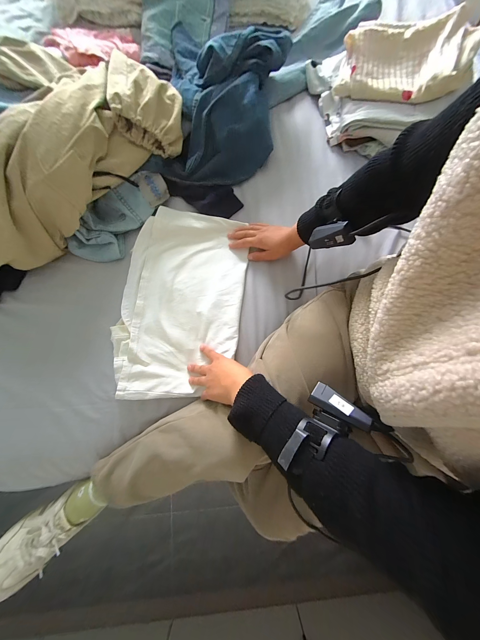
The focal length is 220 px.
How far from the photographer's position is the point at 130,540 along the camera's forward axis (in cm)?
76.7

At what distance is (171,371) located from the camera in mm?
449

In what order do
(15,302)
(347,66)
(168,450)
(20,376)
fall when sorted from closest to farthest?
(168,450) → (20,376) → (15,302) → (347,66)

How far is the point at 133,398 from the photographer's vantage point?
1.388ft

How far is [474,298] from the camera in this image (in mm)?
141

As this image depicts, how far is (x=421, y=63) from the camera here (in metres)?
0.484

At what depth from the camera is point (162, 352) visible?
45.8 centimetres

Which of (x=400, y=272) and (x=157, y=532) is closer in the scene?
(x=400, y=272)

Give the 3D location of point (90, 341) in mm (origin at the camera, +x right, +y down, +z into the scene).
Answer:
(-309, 44, 454)

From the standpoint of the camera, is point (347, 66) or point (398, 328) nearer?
point (398, 328)

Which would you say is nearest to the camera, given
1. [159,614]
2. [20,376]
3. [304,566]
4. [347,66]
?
[20,376]

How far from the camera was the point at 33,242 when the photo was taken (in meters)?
0.429

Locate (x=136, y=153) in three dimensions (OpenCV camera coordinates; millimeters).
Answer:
(-230, -369, 487)

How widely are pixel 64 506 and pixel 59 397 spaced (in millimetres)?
203

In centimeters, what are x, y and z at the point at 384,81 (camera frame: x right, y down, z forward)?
(33.0, -54.5, 50.2)

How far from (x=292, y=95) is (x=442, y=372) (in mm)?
823

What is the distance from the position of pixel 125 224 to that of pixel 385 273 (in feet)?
1.769

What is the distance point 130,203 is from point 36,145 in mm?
171

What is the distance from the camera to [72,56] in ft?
1.709

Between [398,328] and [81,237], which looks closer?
[398,328]

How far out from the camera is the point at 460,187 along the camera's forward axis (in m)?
0.130

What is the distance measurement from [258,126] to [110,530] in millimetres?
1330

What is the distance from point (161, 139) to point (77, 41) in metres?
0.371
